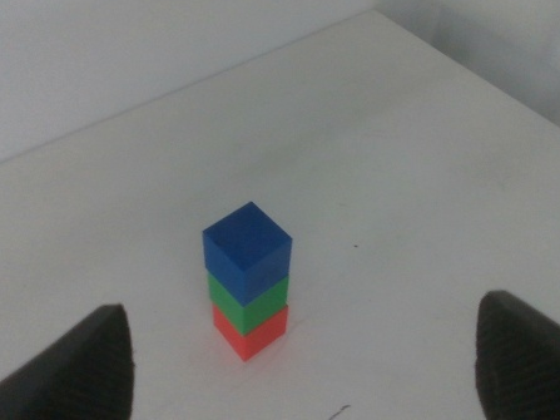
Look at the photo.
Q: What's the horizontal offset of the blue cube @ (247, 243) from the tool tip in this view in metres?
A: Roughly 0.037 m to the left.
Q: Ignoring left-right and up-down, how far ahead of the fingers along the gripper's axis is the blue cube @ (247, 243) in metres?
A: Roughly 0.296 m.
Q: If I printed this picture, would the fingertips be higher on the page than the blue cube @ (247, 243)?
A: No.
